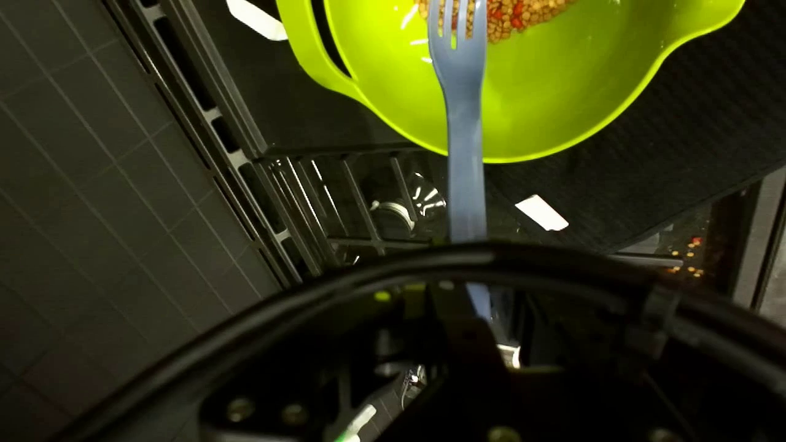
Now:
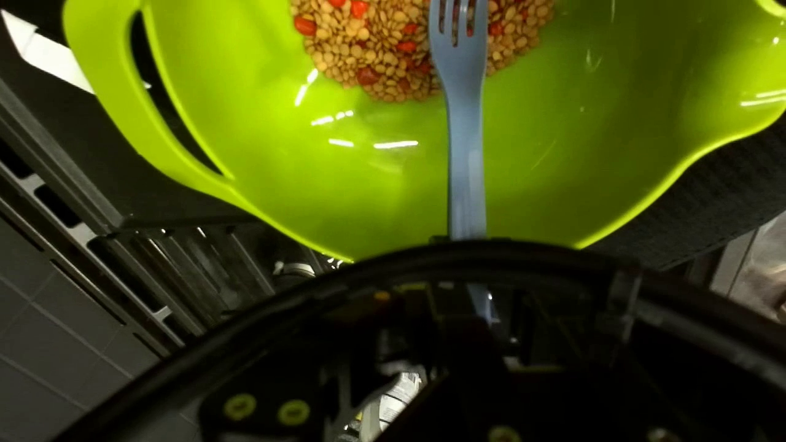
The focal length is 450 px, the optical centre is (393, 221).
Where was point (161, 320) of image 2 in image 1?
[279, 242]
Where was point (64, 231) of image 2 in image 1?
[225, 157]
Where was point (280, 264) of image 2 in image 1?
[376, 203]
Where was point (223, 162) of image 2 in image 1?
[351, 65]
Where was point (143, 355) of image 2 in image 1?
[263, 270]
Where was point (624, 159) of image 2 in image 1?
[630, 65]
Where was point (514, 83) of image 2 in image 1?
[564, 24]
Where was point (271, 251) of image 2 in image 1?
[370, 192]
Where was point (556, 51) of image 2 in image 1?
out of view
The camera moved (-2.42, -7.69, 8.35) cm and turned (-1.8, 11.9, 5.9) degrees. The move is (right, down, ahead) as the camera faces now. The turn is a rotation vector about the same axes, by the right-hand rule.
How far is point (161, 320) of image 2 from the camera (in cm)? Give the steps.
In image 1: (279, 242)
Lens distortion: small
With the camera's turn undone = (279, 242) rotated by (1.8, -11.9, -5.9) degrees = (175, 246)
Disparity in y = 246 - 320 = -74 px
Pixels from centre = 246 - 221 = 25 px
Depth = (focal length * move down - pixels from centre * move ahead) / disparity = (450 * (-7.69) - 25 * 8.35) / (-74) = (-3460.5 - 208.75) / (-74) = -3669.25 / (-74) = 49.6 cm
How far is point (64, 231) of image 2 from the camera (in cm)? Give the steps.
In image 1: (225, 157)
Lens distortion: small
With the camera's turn undone = (225, 157) rotated by (1.8, -11.9, -5.9) degrees = (99, 159)
Disparity in y = 159 - 231 = -72 px
Pixels from centre = 159 - 221 = -62 px
Depth = (focal length * move down - pixels from centre * move ahead) / disparity = (450 * (-7.69) - (-62) * 8.35) / (-72) = (-3460.5 - (-517.7)) / (-72) = -2942.8 / (-72) = 40.9 cm
